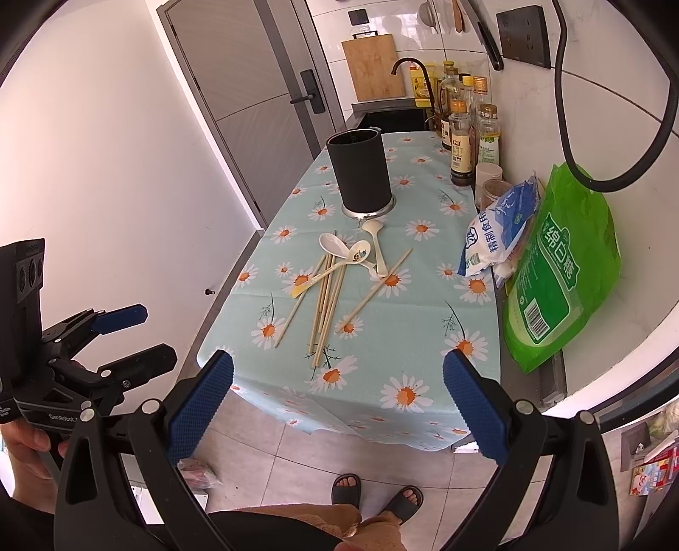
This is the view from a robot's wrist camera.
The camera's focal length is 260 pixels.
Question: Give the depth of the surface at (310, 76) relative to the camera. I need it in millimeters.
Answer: 1076 millimeters

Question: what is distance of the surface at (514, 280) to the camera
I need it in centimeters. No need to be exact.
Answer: 30 centimeters

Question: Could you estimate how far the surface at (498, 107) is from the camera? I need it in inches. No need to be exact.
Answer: 14 inches

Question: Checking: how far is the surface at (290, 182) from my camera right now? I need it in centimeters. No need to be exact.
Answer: 173 centimeters

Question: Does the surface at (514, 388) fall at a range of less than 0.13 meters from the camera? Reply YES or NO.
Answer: NO

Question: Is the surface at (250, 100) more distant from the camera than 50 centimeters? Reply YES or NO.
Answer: YES

